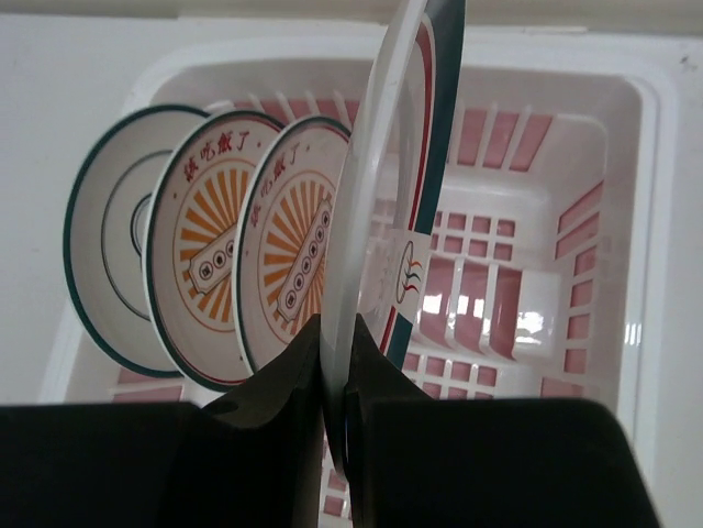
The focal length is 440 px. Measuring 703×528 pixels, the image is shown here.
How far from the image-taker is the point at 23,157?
1.523 ft

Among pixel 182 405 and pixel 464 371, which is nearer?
pixel 182 405

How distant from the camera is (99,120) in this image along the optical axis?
1.504 ft

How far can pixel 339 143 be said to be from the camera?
0.283 meters

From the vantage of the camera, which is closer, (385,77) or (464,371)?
(385,77)

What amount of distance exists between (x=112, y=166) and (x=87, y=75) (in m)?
0.320

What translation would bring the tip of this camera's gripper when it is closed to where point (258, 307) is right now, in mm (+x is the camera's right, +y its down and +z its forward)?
(-45, 2, 81)

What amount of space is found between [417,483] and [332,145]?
0.862 feet

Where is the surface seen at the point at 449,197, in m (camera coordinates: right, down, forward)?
(0.080, -0.058, 0.363)

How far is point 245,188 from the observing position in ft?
0.942

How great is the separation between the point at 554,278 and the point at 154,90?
289 mm

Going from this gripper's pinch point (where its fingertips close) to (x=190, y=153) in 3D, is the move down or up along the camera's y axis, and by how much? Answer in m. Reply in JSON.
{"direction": "up", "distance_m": 0.079}

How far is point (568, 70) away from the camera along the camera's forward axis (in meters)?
0.229

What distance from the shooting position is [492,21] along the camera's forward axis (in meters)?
0.408

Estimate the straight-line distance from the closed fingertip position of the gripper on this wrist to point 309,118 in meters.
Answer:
0.136

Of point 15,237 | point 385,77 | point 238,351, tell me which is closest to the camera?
point 385,77

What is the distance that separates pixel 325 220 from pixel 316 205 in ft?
0.048

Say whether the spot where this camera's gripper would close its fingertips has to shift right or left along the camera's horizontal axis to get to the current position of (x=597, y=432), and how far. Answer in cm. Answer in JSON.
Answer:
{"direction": "right", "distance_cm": 2.4}

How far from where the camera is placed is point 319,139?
25.9 cm

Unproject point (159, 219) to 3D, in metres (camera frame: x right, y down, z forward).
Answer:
(-0.096, -0.024, 0.214)

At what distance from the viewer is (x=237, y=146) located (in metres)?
0.269

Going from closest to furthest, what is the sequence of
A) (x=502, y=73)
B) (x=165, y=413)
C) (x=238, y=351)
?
(x=165, y=413), (x=502, y=73), (x=238, y=351)

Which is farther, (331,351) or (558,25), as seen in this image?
(558,25)

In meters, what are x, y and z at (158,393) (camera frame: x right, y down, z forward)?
(-0.144, 0.093, 0.318)

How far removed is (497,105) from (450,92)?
4.18 inches

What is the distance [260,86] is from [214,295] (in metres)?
0.138

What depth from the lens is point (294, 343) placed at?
11.4cm
